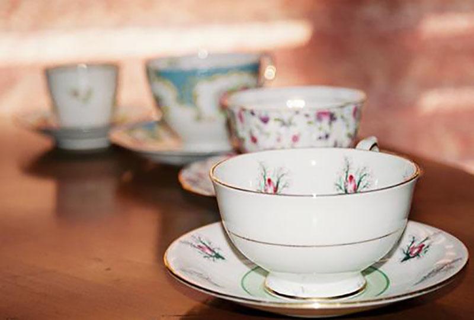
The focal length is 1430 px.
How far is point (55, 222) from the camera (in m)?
0.893
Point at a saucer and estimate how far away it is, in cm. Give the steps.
Position in the image: (381, 280)
Endpoints: (170, 272), (464, 263)
Span in pixels = sqrt((464 - 170)**2 + (272 - 263)**2) = 294 px
Physical span ~ 15.2 cm
Depth = focal length * physical span / span in pixels = 1430 * 15.2 / 294 = 73.9 cm
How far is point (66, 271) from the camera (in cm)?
79.2
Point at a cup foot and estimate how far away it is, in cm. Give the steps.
Position in the image: (315, 285)
Endpoints: (265, 285), (365, 285)
Span in pixels = 365 - 265 = 100 px
Physical span ~ 5.0 cm
Depth = focal length * physical span / span in pixels = 1430 * 5.0 / 100 = 71.5 cm
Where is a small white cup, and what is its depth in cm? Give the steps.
Position in the image: (83, 94)
Endpoints: (48, 87), (114, 100)
Span in pixels = sqrt((114 - 48)**2 + (100 - 87)**2) = 67 px
Physical span ~ 5.3 cm
Depth = focal length * physical span / span in pixels = 1430 * 5.3 / 67 = 113.1 cm
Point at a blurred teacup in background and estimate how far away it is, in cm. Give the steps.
Position in the image: (294, 116)
Endpoints: (230, 119), (359, 115)
Span in pixels = sqrt((359 - 230)**2 + (119 - 115)**2) = 129 px
Physical span ~ 8.3 cm
Depth = focal length * physical span / span in pixels = 1430 * 8.3 / 129 = 92.0 cm
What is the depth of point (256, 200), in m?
0.704
